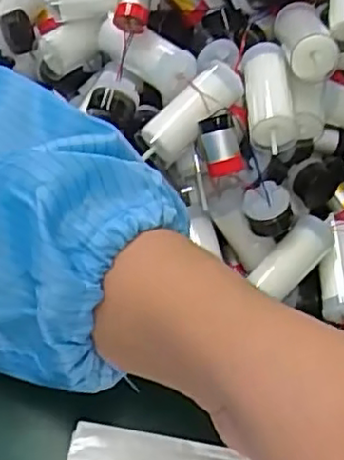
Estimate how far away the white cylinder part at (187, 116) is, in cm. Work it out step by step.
Edge pixels: (143, 158), (235, 71)
Physical size ~ 5.6 cm
Size in pixels = sqrt((235 - 143)**2 + (158 - 71)**2) = 127 px
Focal length ~ 650 px
Depth = focal length * physical size / size in pixels = 650 * 5.6 / 127 = 28.7 cm
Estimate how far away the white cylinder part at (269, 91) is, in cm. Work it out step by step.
Edge pixels: (259, 43), (277, 154)
Physical size ~ 5.0 cm
Size in pixels = sqrt((277 - 259)**2 + (154 - 43)**2) = 112 px
Depth = focal length * physical size / size in pixels = 650 * 5.0 / 112 = 29.0 cm
